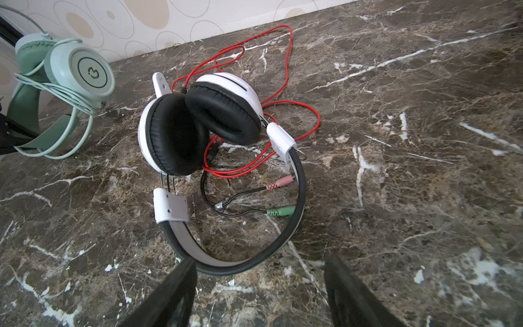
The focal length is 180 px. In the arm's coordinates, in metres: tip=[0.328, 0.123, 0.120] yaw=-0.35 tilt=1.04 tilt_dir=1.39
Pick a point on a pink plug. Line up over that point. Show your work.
Pink plug: pixel (279, 181)
Spot straight below the gripper: (290, 273)
Gap right in the picture ≈ -0.002 m
Gap up in the picture ≈ 0.091 m
Picture right, in the arm's axes = (cos(yaw), sin(yaw)) = (cos(-0.35), sin(-0.35)) = (0.939, -0.343)
Picture up, in the arm's axes = (-sin(yaw), cos(yaw)) = (0.343, 0.939)
Move = gap right × picture right + gap up × picture up = -0.002 × (0.939, -0.343) + 0.091 × (0.343, 0.939) = (0.029, 0.086) m
New position = tip + move = (0.328, 0.123) + (0.029, 0.086) = (0.357, 0.209) m
Length of the move = √(0.029² + 0.086²) = 0.091 m
Lined up before moving (within 0.02 m)? 0.091 ≥ 0.02, so no
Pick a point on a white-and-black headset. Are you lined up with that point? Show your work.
White-and-black headset: pixel (175, 132)
Spot straight below the gripper: (290, 273)
Gap right in the picture ≈ -0.112 m
Gap up in the picture ≈ 0.136 m
Picture right, in the arm's axes = (cos(yaw), sin(yaw)) = (cos(-0.35), sin(-0.35)) = (0.939, -0.343)
Picture up, in the arm's axes = (-sin(yaw), cos(yaw)) = (0.343, 0.939)
Move = gap right × picture right + gap up × picture up = -0.112 × (0.939, -0.343) + 0.136 × (0.343, 0.939) = (-0.059, 0.166) m
New position = tip + move = (0.328, 0.123) + (-0.059, 0.166) = (0.269, 0.289) m
Length of the move = √((-0.059)² + 0.166²) = 0.176 m
Lined up (within 0.02 m)? 0.176 ≥ 0.02, so no
